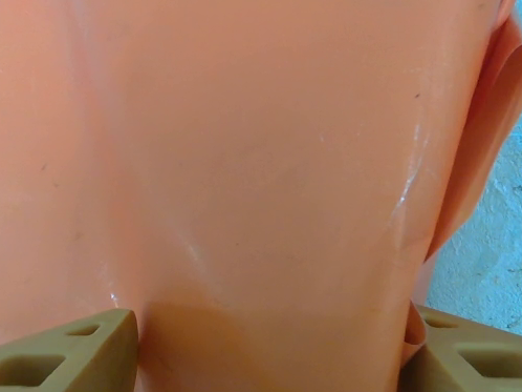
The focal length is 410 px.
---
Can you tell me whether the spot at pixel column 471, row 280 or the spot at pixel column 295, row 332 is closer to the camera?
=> the spot at pixel column 295, row 332
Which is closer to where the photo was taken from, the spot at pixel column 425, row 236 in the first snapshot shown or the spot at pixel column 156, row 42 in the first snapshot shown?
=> the spot at pixel column 425, row 236 in the first snapshot shown
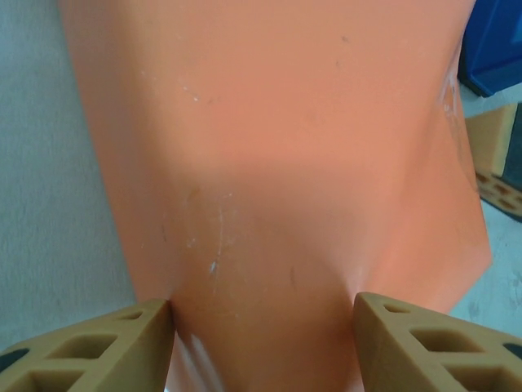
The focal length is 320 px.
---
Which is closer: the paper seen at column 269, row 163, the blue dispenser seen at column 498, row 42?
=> the paper
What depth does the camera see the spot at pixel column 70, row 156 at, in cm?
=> 11.6 centimeters
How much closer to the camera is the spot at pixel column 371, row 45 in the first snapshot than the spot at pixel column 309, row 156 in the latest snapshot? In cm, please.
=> 2.0 centimeters
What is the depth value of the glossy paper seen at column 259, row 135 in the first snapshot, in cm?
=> 7.8 centimeters
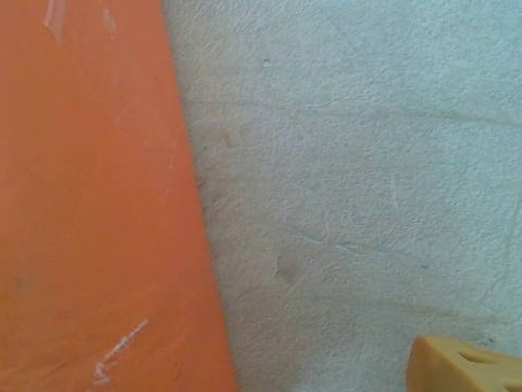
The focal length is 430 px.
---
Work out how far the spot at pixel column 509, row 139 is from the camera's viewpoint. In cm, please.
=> 9.5 centimeters
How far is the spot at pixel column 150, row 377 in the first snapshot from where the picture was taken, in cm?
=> 8.8 centimeters
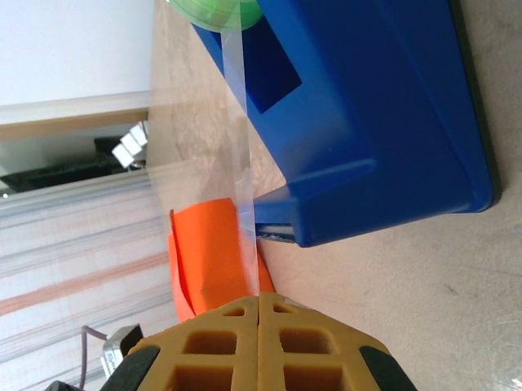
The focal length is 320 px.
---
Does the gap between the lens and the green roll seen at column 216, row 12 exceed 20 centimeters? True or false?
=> false
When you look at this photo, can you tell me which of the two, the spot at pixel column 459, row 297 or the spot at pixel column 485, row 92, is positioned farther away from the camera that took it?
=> the spot at pixel column 459, row 297
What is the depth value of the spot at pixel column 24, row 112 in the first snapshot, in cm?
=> 11.8 centimeters
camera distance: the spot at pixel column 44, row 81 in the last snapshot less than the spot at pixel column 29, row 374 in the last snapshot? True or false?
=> true
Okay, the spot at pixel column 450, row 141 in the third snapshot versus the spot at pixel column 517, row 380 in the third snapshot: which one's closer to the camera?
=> the spot at pixel column 517, row 380 in the third snapshot
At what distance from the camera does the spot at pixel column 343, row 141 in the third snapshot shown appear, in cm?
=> 10.2 centimeters
